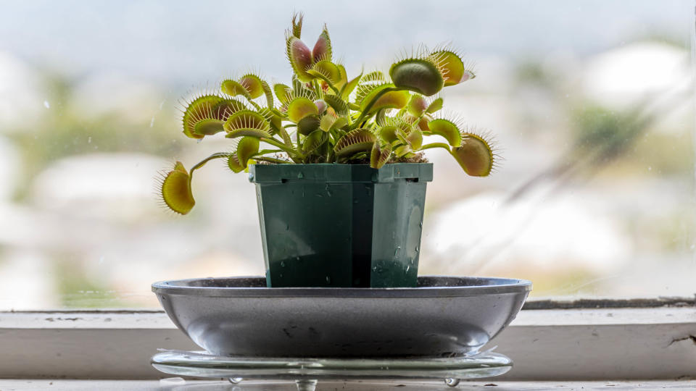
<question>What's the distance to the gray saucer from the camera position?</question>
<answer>0.456 metres</answer>
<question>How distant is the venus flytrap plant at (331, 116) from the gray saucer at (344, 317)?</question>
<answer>0.103 metres</answer>
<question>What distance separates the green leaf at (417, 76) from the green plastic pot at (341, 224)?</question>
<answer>0.082 metres</answer>
